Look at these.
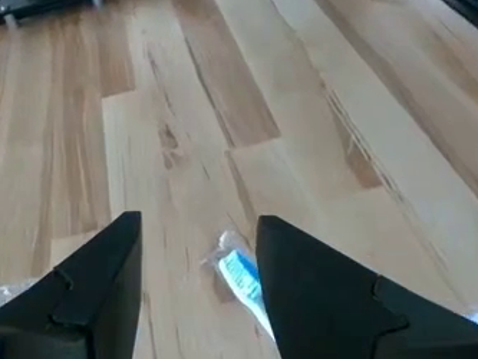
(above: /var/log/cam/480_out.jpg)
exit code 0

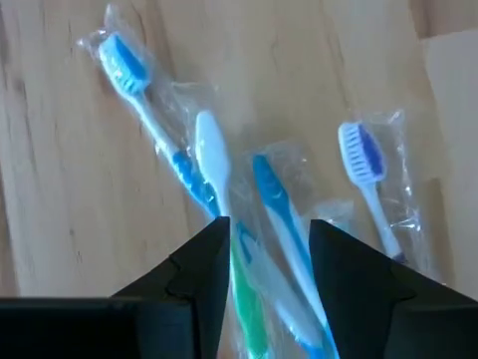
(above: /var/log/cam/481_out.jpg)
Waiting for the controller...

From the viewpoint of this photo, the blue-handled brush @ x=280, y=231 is 0.148 metres away.
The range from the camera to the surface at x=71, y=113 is 0.162 metres.
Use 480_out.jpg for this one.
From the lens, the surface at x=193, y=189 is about 0.323 metres away.
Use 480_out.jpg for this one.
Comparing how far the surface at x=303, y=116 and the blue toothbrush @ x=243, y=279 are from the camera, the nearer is the blue toothbrush @ x=243, y=279.
